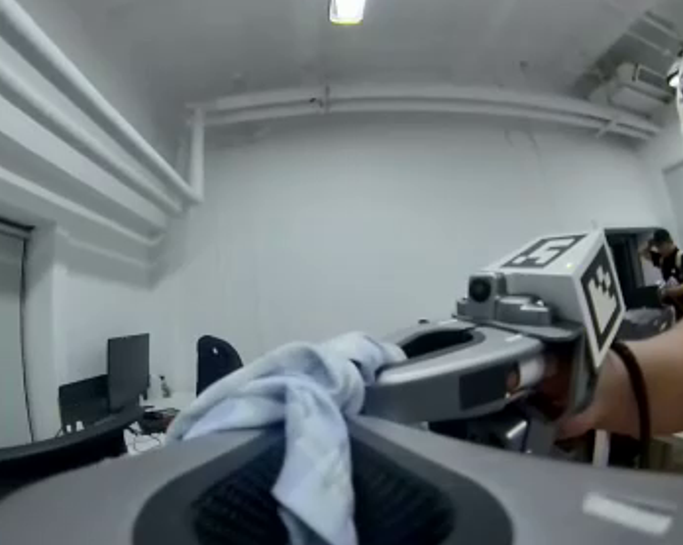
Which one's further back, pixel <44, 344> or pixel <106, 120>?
pixel <44, 344>

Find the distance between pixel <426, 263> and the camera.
That's 2.21 meters.

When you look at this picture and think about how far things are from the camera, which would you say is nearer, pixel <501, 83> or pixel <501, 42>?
Pixel <501, 42>, it seems.

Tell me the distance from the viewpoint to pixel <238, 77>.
Close to 2.04 meters.

